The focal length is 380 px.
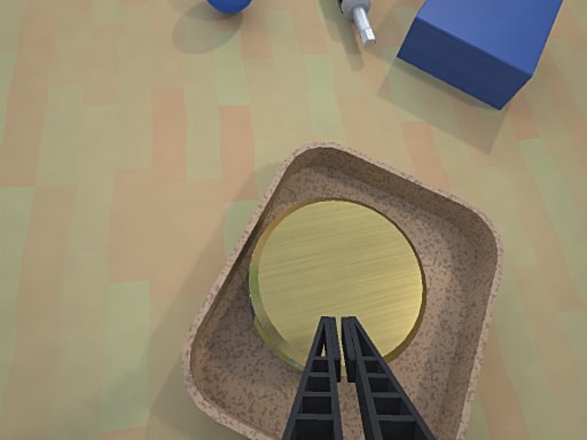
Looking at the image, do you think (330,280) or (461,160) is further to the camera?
(461,160)

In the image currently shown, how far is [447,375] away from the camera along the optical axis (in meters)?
0.198

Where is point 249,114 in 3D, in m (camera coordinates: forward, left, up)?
(0.250, 0.029, 0.070)

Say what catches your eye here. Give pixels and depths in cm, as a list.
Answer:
- tray (440, 340): 20.4 cm
- box (480, 44): 25.1 cm
- can (335, 279): 17.4 cm

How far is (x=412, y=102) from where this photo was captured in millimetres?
271

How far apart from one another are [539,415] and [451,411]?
0.058 metres

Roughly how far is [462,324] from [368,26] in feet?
0.688

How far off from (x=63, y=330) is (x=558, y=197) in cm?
30.6

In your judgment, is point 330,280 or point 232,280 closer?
point 330,280

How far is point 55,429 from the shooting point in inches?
6.73

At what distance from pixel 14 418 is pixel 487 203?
280 millimetres

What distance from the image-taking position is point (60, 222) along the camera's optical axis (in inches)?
8.15

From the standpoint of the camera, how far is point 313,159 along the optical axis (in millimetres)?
229

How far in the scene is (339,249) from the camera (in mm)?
180

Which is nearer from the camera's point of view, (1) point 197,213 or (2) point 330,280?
(2) point 330,280

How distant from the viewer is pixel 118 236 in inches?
8.19

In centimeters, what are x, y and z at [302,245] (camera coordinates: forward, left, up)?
(17.8, -0.4, -1.2)

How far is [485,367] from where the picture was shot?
0.671ft
